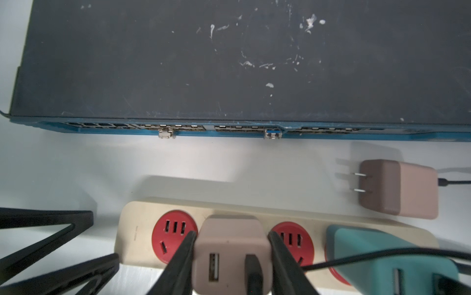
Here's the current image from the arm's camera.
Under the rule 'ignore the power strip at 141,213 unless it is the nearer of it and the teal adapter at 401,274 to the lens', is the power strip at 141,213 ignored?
yes
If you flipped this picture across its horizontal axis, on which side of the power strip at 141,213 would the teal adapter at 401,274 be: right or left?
right
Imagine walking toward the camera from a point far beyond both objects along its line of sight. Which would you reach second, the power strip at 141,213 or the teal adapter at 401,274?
the teal adapter
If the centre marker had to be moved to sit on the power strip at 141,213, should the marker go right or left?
left
